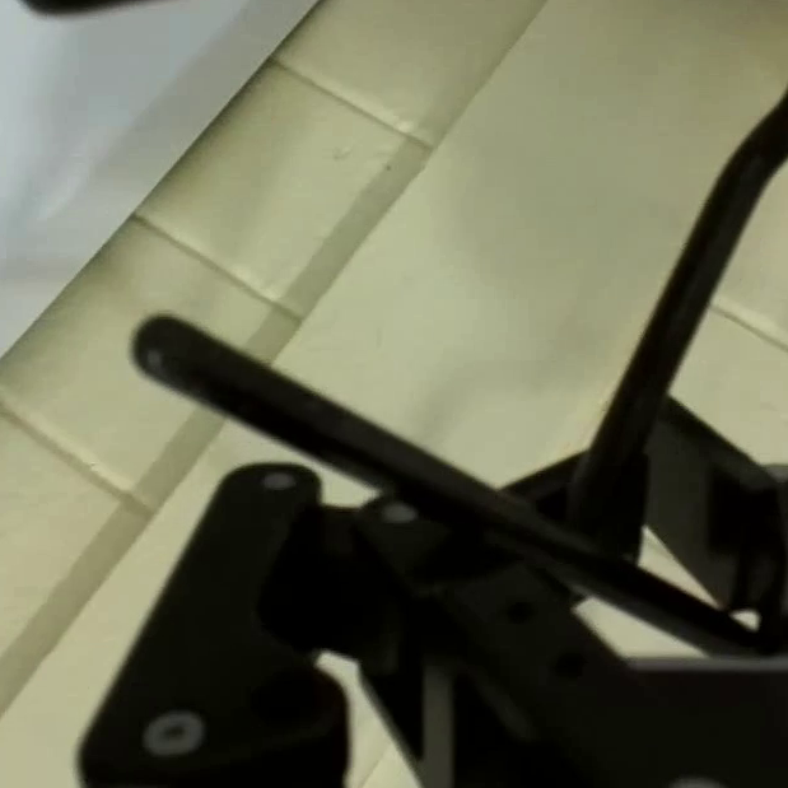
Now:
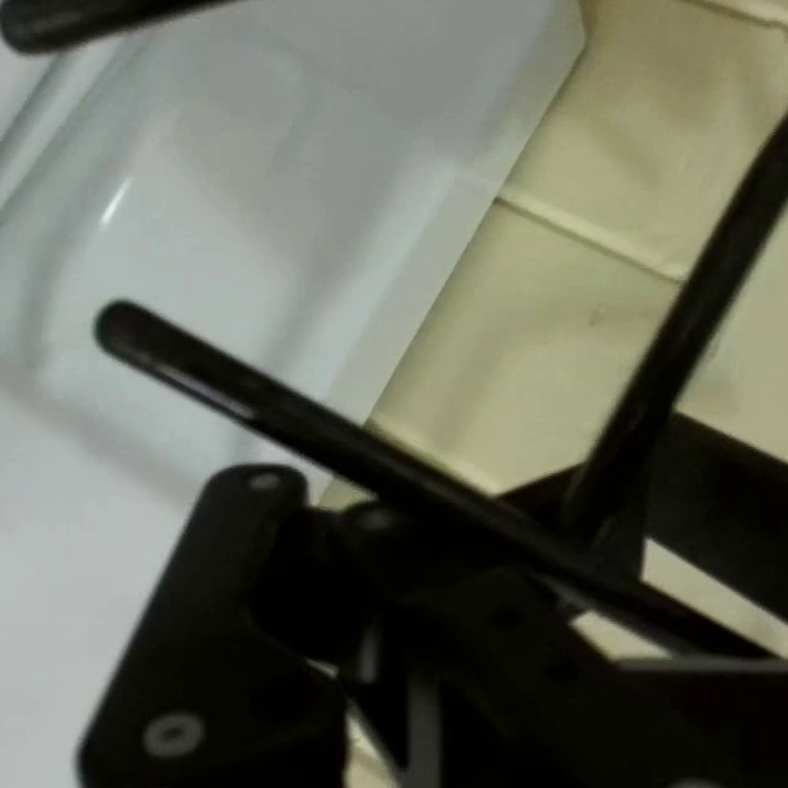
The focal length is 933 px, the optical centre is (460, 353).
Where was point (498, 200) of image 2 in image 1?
[270, 61]
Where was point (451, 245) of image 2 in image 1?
[229, 75]
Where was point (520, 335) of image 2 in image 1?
[277, 161]
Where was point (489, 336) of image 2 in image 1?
[252, 160]
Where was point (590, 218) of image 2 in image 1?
[343, 82]
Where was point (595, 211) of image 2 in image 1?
[348, 78]
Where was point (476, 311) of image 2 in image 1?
[244, 140]
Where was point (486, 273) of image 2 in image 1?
[256, 113]
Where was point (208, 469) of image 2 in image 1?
out of view
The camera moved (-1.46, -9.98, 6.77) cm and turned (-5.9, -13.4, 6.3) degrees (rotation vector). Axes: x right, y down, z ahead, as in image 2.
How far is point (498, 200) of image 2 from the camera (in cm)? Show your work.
Same point in image 1: (270, 61)
Lens distortion: small
Without the rotation = (270, 61) rotated by (5.9, 13.4, -6.3) degrees = (451, -29)
Disparity in y = -29 - 200 = -229 px
Pixels from centre = -29 - 353 = -382 px
Depth = (focal length * move down - pixels from centre * move ahead) / disparity = (933 * (-9.98) - (-382) * 6.77) / (-229) = (-9311.34 - (-2586.14)) / (-229) = -6725.2 / (-229) = 29.4 cm
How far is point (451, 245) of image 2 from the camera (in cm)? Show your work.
Same point in image 1: (229, 75)
Lens distortion: small
Without the rotation = (229, 75) rotated by (5.9, 13.4, -6.3) degrees = (413, -6)
Disparity in y = -6 - 245 = -251 px
Pixels from centre = -6 - 353 = -359 px
Depth = (focal length * move down - pixels from centre * move ahead) / disparity = (933 * (-9.98) - (-359) * 6.77) / (-251) = (-9311.34 - (-2430.43)) / (-251) = -6880.91 / (-251) = 27.4 cm
